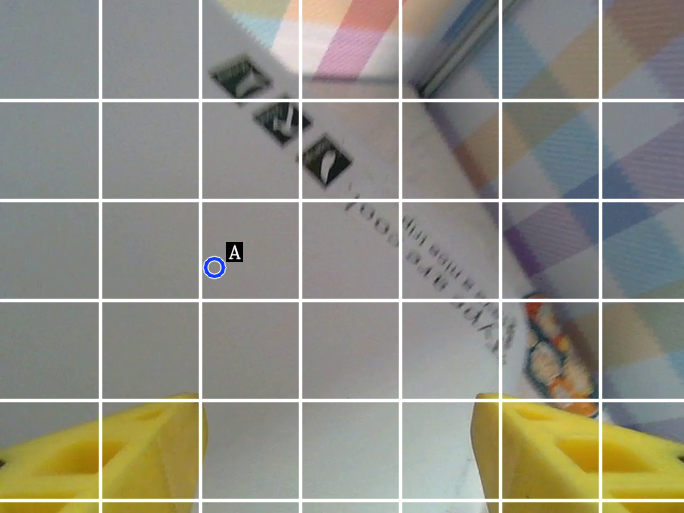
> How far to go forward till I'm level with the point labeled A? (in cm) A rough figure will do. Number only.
8
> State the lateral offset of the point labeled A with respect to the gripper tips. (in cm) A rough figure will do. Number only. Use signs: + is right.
-5
